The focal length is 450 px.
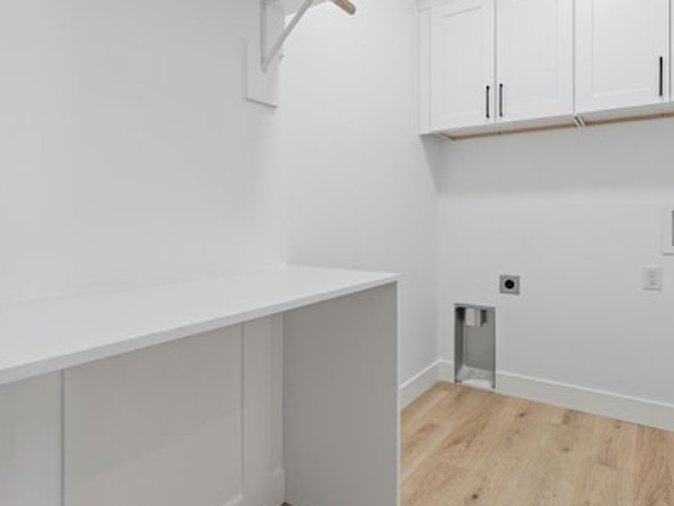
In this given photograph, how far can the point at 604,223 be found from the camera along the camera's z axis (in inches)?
81.2

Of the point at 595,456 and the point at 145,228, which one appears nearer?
the point at 145,228

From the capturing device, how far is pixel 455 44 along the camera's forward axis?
7.08ft

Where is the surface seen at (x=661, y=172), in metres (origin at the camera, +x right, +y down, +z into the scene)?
(1.46, -0.36, 1.92)

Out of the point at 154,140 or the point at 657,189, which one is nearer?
the point at 154,140

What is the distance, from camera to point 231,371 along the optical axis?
1326 mm

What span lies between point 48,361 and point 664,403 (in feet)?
7.67

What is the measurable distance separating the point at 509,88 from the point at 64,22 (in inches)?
71.0

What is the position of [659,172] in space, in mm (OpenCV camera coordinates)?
(1454, -363, 1923)

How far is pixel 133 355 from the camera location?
1.07 meters

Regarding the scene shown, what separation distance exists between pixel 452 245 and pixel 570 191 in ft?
2.18

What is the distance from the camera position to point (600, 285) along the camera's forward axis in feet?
6.87

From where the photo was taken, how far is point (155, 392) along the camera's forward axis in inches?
44.3

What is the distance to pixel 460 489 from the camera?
5.16 feet

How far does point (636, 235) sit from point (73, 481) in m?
2.23

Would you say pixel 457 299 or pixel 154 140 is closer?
pixel 154 140

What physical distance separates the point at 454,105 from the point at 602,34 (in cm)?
69

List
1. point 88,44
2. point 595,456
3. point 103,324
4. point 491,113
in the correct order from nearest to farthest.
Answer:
point 103,324 → point 88,44 → point 595,456 → point 491,113

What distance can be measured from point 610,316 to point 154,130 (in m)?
2.09

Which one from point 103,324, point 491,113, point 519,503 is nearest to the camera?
point 103,324

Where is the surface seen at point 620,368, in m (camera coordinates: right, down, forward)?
(1.32, 0.53, 2.06)

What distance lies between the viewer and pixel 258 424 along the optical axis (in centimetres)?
143

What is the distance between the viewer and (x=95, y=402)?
3.29 ft
